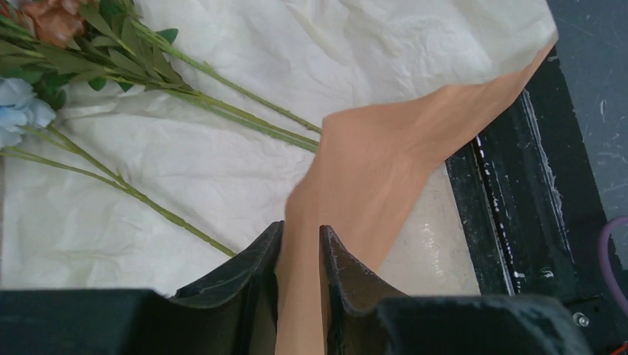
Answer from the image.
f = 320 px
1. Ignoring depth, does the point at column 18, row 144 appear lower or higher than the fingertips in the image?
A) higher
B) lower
A
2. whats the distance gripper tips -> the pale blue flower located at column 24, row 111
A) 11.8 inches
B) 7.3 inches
A
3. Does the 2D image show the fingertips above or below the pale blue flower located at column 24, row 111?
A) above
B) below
B
